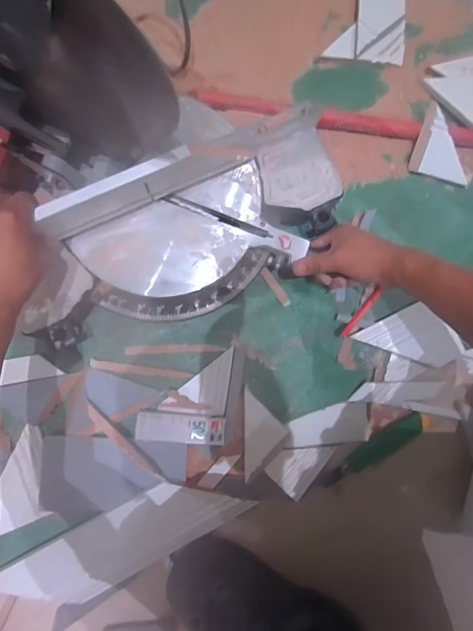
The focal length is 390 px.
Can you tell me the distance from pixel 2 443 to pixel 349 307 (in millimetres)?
534

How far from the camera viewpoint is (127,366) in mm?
556

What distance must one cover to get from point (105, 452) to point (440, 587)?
543mm

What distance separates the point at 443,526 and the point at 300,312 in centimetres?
39.1

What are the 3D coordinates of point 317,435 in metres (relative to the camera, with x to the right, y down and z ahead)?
(0.118, 0.176, 0.567)

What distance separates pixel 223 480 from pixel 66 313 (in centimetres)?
31.6

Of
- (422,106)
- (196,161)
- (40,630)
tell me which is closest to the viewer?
(196,161)

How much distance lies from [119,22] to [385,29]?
54.1cm

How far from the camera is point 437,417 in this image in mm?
598

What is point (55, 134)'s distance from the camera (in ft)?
1.359

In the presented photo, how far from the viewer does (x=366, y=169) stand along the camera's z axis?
60.4cm

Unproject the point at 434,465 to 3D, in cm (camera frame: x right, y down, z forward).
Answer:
(30.0, 22.9, 59.3)

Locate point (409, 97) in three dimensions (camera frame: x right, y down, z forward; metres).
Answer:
(0.273, -0.343, 0.622)

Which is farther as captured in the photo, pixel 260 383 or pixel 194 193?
pixel 260 383

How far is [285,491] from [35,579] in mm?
356

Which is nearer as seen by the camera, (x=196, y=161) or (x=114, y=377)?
(x=196, y=161)

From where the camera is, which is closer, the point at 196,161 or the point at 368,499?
the point at 196,161

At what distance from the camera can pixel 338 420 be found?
572 millimetres

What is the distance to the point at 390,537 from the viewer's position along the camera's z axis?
592 mm

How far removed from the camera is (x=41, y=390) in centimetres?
53.7

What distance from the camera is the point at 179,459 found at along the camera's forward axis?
21.21 inches

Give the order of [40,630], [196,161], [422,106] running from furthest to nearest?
[422,106] > [40,630] > [196,161]

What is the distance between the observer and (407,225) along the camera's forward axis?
0.606m
